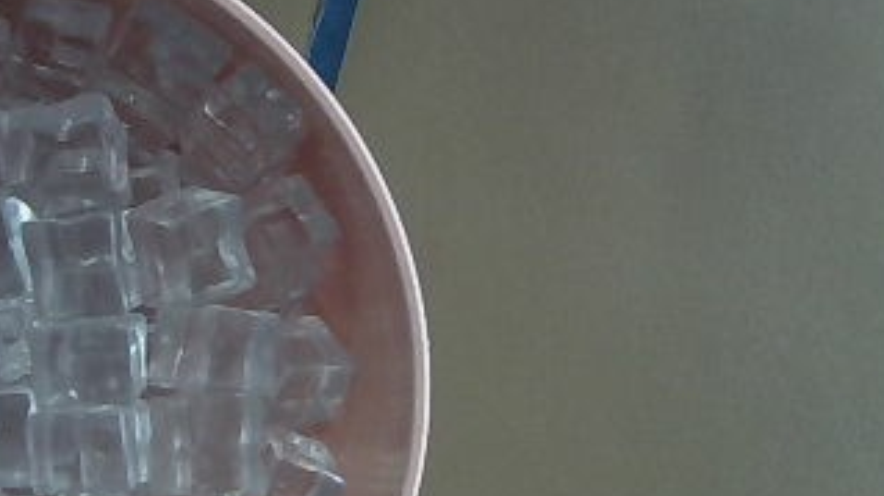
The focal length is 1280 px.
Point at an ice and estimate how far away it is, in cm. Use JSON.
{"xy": [189, 245], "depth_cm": 30.1}
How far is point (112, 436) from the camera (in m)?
0.304
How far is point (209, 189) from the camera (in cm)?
30.4
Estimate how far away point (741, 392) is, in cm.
36.4
